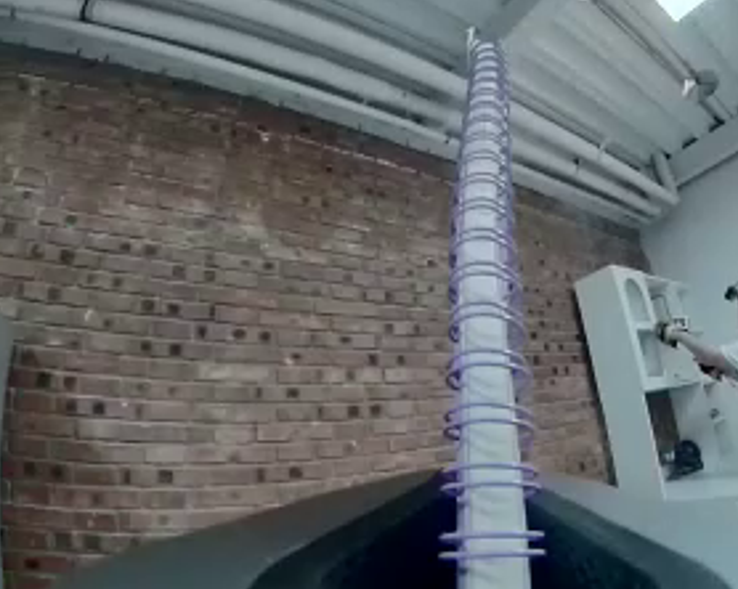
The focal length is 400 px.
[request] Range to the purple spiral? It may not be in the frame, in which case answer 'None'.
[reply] I'd say 0.10 m.
